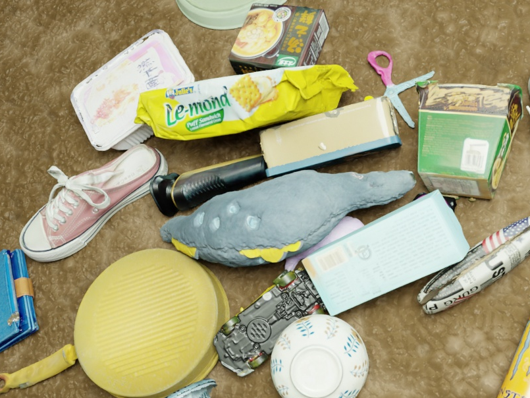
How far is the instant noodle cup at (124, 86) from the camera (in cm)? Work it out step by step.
Edge pixels: (85, 133), (184, 60)
True span ≈ 18.0 cm
Apparent span = √((184 − 85)² + (133 − 60)²) = 123 px
Focal length ≈ 600 px
Distance = focal length × true span / apparent span = 600 × 18.0 / 123 = 87.8 cm
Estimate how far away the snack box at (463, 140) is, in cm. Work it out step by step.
Edge pixels: (471, 84), (471, 197)
True span ≈ 13.1 cm
Apparent span = 197 − 84 = 113 px
Distance = focal length × true span / apparent span = 600 × 13.1 / 113 = 69.6 cm
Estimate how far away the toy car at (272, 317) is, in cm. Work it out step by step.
Edge pixels: (219, 359), (313, 284)
True span ≈ 14.5 cm
Apparent span = √((313 − 219)² + (359 − 284)²) = 120 px
Distance = focal length × true span / apparent span = 600 × 14.5 / 120 = 72.5 cm
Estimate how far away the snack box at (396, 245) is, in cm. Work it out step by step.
Edge pixels: (317, 291), (458, 220)
True span ≈ 17.7 cm
Apparent span = √((458 − 317)² + (291 − 220)²) = 158 px
Distance = focal length × true span / apparent span = 600 × 17.7 / 158 = 67.2 cm
